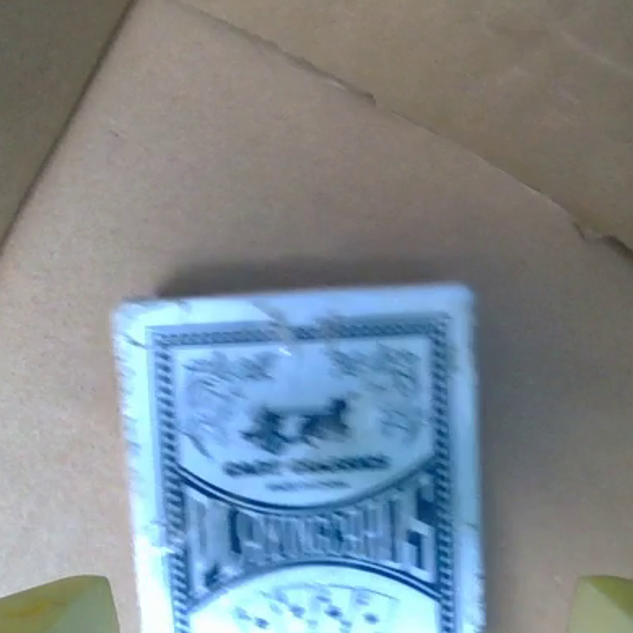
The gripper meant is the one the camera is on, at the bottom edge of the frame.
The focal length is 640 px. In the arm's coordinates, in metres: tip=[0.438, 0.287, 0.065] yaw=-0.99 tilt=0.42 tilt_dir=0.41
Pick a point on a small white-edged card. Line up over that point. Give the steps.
Small white-edged card: at (303, 422)
Going straight down, the gripper lands at: (331, 551)
Error right in the image ≈ -0.005 m
Error up in the image ≈ 0.024 m
Image right, in the arm's axes = (cos(yaw), sin(yaw)) = (cos(-0.99), sin(-0.99)) = (0.549, -0.836)
Image up, in the arm's axes = (-sin(yaw), cos(yaw)) = (0.836, 0.549)
Move = error right × image right + error up × image up = -0.005 × (0.549, -0.836) + 0.024 × (0.836, 0.549) = (0.017, 0.017) m
Goal = tip + move = (0.438, 0.287) + (0.017, 0.017) = (0.455, 0.304) m
Distance to move = √(0.017² + 0.017²) = 0.024 m
Lined up already (within 0.02 m)? 0.024 ≥ 0.02, so no
